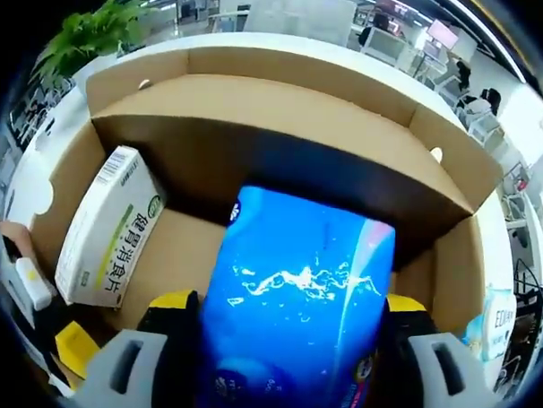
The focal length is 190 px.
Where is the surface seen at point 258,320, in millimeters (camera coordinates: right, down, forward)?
(-6, 53, 74)

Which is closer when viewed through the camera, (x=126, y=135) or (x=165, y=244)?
(x=126, y=135)

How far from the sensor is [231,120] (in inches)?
3.40

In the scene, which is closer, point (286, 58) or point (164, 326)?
point (164, 326)

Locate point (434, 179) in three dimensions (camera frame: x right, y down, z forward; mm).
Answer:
(100, -16, 84)

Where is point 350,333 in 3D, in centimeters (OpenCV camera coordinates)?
(3.8, 6.2, 7.0)

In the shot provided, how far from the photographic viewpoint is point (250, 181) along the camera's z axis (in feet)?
0.378

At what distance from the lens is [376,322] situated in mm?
73

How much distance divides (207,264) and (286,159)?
97 mm

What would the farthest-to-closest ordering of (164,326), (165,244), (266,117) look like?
(165,244), (266,117), (164,326)

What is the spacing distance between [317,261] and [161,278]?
11.9 cm

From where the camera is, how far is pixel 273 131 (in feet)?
0.276

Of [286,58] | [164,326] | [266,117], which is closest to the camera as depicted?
[164,326]

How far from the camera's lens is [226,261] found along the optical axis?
0.297 ft

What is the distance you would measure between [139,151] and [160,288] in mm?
108

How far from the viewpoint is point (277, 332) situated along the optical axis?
7.1 cm

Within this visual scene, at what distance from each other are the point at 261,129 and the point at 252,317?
0.087m

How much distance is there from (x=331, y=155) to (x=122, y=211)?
0.137 metres

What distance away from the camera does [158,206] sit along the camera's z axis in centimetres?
14.4

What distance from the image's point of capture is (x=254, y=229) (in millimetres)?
97

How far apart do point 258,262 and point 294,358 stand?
51 mm

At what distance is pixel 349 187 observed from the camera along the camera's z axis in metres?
0.097

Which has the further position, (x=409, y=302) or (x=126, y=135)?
(x=126, y=135)
